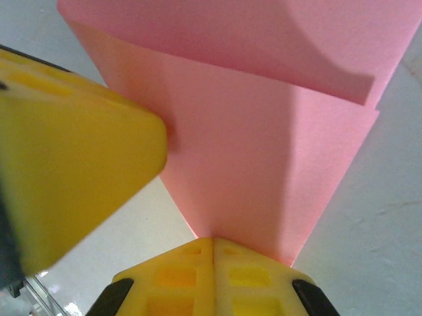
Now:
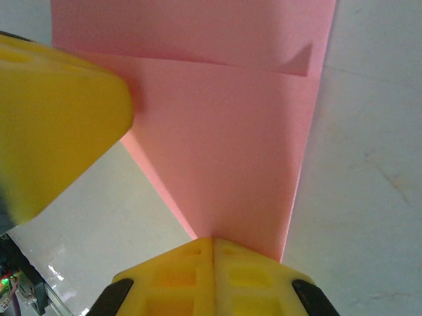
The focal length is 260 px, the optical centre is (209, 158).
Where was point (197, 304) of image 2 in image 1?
on the gripper
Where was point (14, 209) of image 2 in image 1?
moved
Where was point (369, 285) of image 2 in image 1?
[376, 199]
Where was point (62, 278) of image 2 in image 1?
hidden
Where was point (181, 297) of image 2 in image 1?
on the gripper
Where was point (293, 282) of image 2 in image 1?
on the gripper
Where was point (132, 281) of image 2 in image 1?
on the gripper
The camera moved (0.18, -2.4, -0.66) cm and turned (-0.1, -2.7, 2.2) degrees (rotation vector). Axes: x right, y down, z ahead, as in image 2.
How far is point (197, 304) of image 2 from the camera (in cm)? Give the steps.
Match in image 1: it moves with the camera, so can't triangulate
Depth by eye ~ 5.4 cm
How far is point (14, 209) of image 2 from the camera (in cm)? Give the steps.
Match in image 1: it moved, so can't triangulate
Depth by eye ~ 5.5 cm
